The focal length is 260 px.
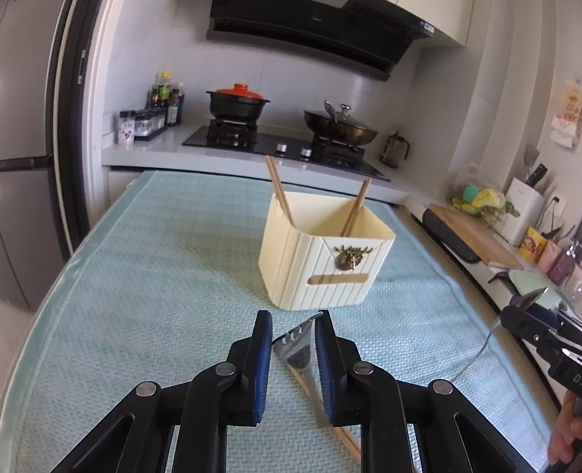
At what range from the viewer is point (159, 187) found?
0.58 meters

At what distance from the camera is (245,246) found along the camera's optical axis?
46.1cm

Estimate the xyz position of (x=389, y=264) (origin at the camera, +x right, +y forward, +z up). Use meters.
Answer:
(0.206, 0.523, -0.058)

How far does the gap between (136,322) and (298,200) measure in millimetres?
286

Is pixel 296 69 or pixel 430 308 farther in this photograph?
pixel 296 69

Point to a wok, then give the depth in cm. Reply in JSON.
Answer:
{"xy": [340, 124], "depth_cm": 86.8}

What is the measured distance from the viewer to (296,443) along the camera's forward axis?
19.3 cm

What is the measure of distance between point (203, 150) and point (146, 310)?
573 millimetres

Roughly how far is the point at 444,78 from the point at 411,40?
0.753 ft

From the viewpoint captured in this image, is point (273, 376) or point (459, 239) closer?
point (273, 376)

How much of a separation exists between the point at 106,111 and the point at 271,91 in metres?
0.77

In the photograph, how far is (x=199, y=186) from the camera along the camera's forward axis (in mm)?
637

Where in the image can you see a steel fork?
[299, 352]

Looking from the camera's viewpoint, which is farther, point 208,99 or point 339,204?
point 208,99

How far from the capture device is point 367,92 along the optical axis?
117.0cm

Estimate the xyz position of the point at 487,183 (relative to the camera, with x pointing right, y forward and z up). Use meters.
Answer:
(0.786, 0.825, 0.224)

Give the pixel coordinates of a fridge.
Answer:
(9, 148)

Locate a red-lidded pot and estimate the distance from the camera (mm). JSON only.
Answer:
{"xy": [237, 105], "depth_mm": 836}

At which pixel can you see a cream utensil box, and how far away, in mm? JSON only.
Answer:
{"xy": [327, 263], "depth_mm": 319}

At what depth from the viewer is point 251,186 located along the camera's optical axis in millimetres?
693

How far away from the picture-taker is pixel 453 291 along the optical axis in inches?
19.14

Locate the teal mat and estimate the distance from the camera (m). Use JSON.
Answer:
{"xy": [157, 276], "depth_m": 0.340}

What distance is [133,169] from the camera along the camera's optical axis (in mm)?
675
